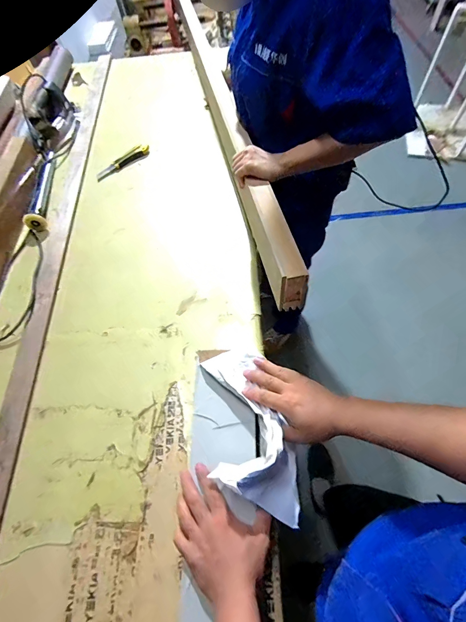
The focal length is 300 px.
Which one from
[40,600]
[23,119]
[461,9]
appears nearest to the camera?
[40,600]

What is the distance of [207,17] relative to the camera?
1.831 metres

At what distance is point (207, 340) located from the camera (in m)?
0.674

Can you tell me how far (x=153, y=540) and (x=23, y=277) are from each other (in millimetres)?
689

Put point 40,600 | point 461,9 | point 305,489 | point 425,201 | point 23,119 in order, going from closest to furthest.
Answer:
point 40,600 → point 23,119 → point 305,489 → point 461,9 → point 425,201

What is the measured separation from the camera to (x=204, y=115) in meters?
1.085

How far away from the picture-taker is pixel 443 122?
219.5 centimetres

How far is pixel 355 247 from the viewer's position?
1.823 m

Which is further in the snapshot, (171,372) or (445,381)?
(445,381)

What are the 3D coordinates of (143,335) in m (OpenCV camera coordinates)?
(-0.203, 0.057, 0.694)

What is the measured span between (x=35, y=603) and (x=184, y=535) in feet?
0.906

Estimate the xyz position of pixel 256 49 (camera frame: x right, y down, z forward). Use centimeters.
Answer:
(4.7, -51.5, 59.9)

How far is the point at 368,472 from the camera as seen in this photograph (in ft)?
3.868

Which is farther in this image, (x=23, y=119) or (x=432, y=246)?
(x=432, y=246)

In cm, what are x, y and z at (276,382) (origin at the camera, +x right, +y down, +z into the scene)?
(7.4, 12.1, 51.5)

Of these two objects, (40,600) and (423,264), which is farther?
(423,264)

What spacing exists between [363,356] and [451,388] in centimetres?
51.1

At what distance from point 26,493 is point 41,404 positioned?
0.526 feet

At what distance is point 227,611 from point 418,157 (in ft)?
8.708

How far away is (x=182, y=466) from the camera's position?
0.557m

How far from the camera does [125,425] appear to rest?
0.596m

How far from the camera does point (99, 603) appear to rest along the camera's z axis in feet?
1.554

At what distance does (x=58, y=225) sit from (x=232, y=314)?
59.7 centimetres
